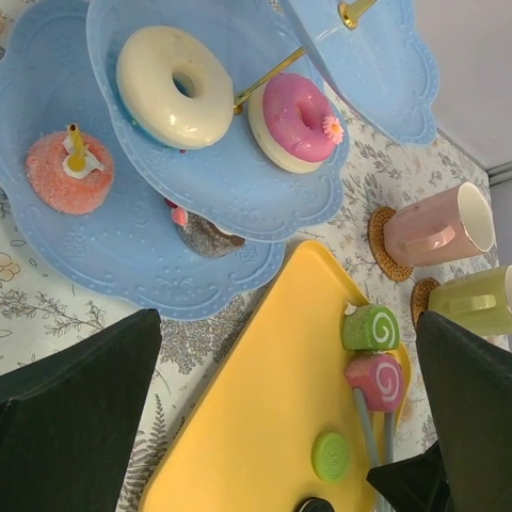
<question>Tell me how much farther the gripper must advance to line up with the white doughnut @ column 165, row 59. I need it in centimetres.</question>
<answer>15.4 centimetres along the approach axis.</answer>
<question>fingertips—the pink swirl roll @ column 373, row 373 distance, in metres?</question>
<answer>Distance is 0.335 metres.</answer>
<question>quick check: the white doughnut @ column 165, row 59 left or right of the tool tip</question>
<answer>The white doughnut @ column 165, row 59? left.</answer>
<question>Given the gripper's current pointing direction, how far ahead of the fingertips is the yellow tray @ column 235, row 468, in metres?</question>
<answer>The yellow tray @ column 235, row 468: 0.024 metres.</answer>
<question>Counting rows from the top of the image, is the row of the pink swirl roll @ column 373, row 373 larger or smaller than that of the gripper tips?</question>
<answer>The row number is larger for the pink swirl roll @ column 373, row 373.</answer>
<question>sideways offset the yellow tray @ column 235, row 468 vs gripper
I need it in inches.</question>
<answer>Best guess: 1.8 inches left.</answer>
